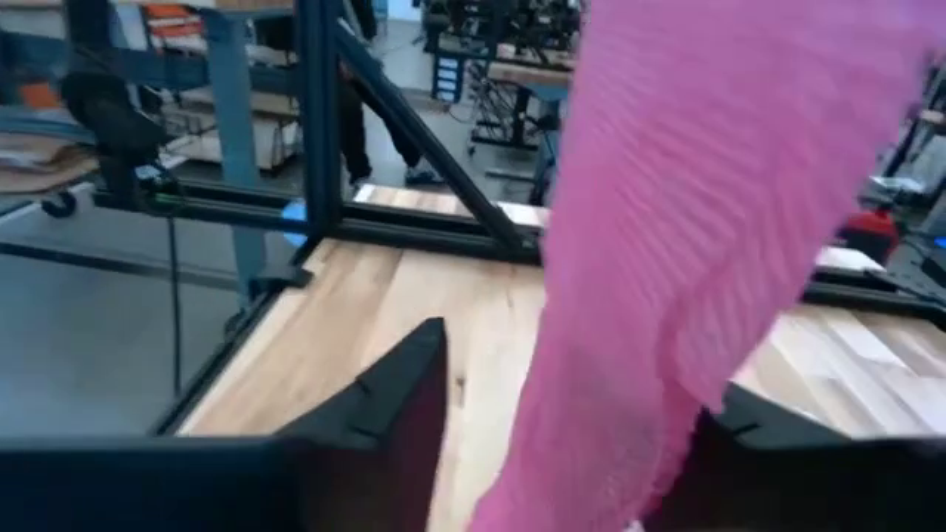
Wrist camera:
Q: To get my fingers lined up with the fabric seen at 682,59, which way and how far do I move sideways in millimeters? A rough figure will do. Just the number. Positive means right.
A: 15
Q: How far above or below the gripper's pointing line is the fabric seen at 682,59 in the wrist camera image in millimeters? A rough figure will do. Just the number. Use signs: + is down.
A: -58
